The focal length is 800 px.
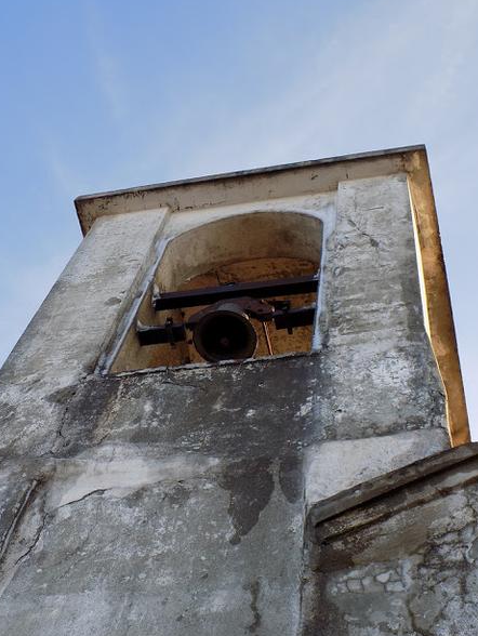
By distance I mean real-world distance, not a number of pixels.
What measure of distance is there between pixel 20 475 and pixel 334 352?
2.09 metres

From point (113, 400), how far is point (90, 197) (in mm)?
3968

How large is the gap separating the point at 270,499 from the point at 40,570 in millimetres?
1235

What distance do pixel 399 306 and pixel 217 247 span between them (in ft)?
9.97

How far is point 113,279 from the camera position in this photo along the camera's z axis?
702 centimetres

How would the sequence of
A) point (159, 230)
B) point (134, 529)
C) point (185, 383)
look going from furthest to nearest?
point (159, 230), point (185, 383), point (134, 529)

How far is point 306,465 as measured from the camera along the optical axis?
424 centimetres

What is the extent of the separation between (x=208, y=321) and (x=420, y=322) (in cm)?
180

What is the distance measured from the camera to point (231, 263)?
8322 millimetres

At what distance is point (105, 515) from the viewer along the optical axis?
430 cm

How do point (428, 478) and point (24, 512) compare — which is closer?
point (428, 478)

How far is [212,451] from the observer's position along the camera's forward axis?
4.55 m

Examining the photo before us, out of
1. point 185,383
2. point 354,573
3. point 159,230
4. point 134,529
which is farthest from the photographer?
point 159,230

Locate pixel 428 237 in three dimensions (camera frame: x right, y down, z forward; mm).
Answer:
(1983, -842, 8319)

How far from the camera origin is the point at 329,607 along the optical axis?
334 cm

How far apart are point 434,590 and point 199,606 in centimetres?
108

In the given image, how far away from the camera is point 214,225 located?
8.11 metres

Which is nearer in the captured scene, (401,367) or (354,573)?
(354,573)

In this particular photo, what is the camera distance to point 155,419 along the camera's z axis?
4941 mm

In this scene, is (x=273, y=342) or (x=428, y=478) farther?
(x=273, y=342)

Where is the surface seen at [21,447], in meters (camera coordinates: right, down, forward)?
(-1.35, 0.80, 4.93)

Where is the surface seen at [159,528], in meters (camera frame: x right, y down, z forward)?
(-0.41, 1.10, 4.15)

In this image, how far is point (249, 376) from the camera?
515 cm
